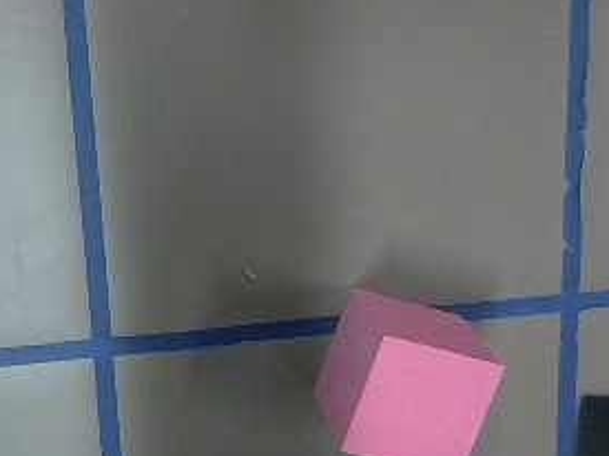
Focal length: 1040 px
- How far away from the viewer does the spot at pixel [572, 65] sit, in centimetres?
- 51.2 centimetres
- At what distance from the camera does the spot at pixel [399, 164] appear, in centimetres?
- 51.0 centimetres
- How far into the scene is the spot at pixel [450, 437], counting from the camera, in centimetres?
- 48.9 centimetres
